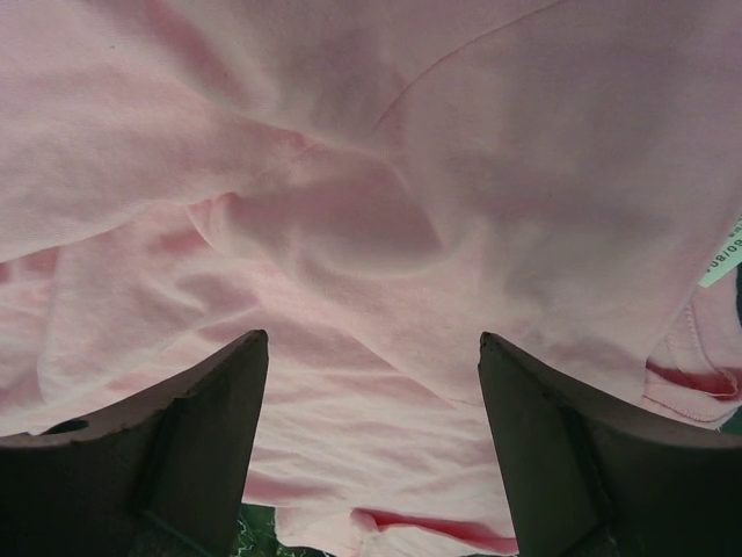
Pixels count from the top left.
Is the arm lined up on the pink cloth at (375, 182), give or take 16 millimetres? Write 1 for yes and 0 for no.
0
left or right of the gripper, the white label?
right
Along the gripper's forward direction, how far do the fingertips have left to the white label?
approx. 17 millimetres
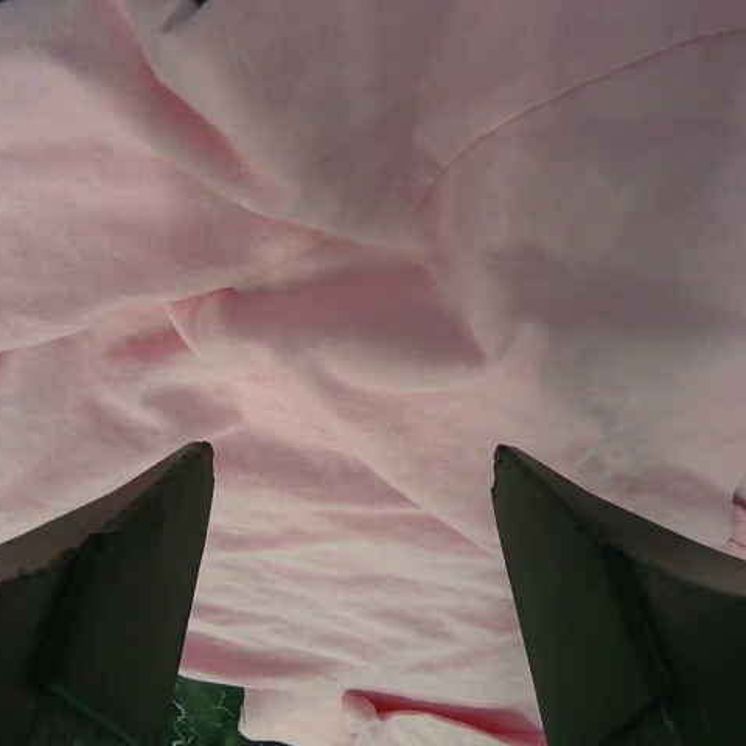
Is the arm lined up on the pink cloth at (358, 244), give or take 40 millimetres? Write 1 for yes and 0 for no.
1
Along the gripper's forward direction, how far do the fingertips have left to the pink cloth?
approx. 59 millimetres
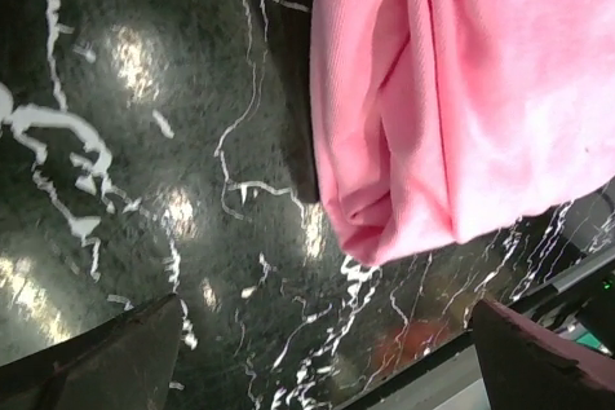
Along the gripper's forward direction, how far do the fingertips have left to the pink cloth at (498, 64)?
approx. 36 millimetres
